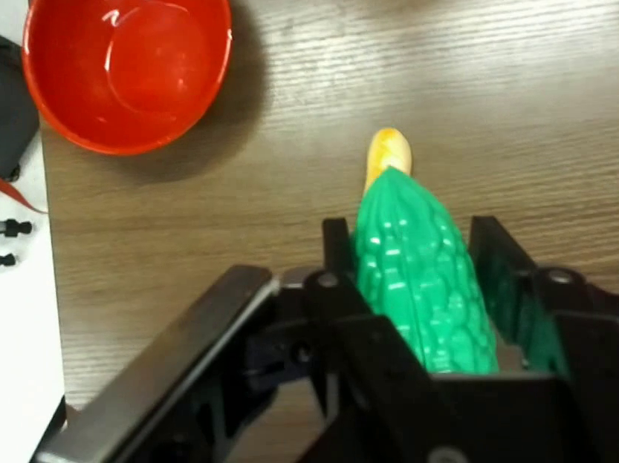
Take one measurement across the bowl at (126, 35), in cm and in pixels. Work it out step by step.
Real size ≈ 14.9 cm
Edge pixels: (24, 33), (230, 50)
Size in the image = √((230 − 24)² + (50 − 33)²) = 207 px
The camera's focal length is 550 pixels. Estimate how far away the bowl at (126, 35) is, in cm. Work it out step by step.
Distance from the camera = focal length × real size / size in the image = 550 × 14.9 / 207 = 39.6 cm
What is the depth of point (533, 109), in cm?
37.8
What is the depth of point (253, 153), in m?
0.41
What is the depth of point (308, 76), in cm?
40.8
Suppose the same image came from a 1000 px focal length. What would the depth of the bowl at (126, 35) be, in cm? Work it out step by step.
Distance from the camera = focal length × real size / size in the image = 1000 × 14.9 / 207 = 72.0 cm
